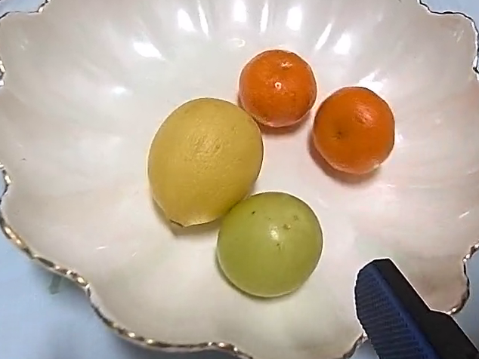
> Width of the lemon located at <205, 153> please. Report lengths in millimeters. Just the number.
60
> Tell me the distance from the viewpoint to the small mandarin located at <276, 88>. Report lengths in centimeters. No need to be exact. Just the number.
25
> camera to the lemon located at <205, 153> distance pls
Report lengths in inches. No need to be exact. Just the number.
8
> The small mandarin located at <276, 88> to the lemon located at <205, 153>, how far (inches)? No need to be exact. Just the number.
3
